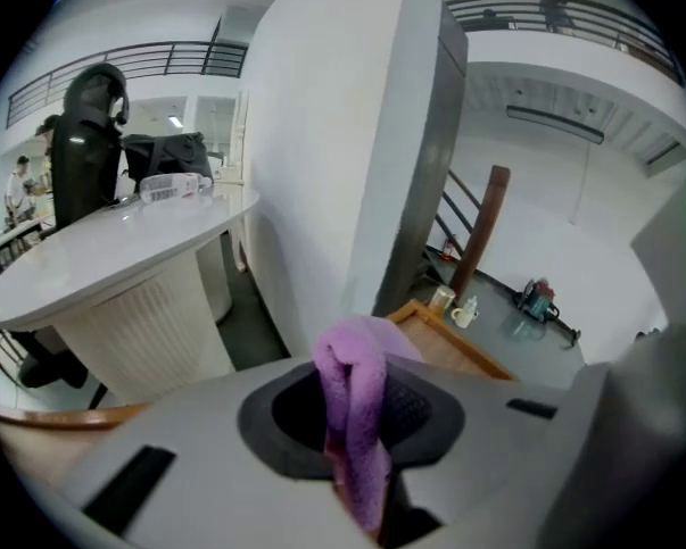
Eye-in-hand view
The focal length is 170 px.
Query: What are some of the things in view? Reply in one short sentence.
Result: There is a white table with a clear bottle and a black bag on it, a purple cloth, a white wall, and railings on an upper level.
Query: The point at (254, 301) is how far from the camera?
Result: 41.8 in.
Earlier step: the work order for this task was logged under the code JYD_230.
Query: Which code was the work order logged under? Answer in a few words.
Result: Code JYD_230
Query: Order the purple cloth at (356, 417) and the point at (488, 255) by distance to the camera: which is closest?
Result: The purple cloth at (356, 417).
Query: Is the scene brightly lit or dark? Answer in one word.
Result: Bright
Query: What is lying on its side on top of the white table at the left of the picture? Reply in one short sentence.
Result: It is a clear plastic bottle with a label.
